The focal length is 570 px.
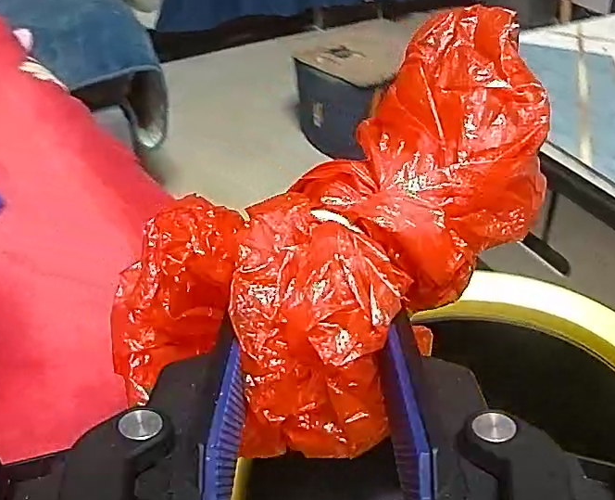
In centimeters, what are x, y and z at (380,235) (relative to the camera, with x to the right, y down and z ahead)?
(1.5, -0.3, 12.1)

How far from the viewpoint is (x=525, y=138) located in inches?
5.23

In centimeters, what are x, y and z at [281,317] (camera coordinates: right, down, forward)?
(-0.5, 1.3, 10.6)

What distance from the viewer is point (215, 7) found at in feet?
6.201

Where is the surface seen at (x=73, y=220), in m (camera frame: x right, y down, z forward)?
(-0.131, -0.014, 0.300)

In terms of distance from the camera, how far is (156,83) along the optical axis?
3.518 ft

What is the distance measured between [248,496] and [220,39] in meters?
2.008

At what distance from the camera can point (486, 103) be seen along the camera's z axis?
0.441 ft

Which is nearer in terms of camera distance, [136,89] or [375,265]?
[375,265]

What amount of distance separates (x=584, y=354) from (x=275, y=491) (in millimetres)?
202

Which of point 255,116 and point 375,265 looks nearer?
point 375,265

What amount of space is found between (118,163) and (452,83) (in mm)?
278

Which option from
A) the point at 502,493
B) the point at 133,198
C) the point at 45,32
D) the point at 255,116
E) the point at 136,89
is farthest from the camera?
the point at 255,116

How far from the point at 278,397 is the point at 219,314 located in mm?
27

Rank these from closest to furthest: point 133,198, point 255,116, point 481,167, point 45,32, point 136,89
1. point 481,167
2. point 133,198
3. point 45,32
4. point 136,89
5. point 255,116

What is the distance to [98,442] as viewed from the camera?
0.072 meters

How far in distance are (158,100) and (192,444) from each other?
1.110 metres

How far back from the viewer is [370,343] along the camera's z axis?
0.105 meters

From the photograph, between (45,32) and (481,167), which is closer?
(481,167)

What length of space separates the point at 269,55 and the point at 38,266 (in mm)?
1839

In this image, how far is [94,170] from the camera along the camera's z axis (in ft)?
1.123

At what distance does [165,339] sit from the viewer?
12.5cm

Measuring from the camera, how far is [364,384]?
107 millimetres
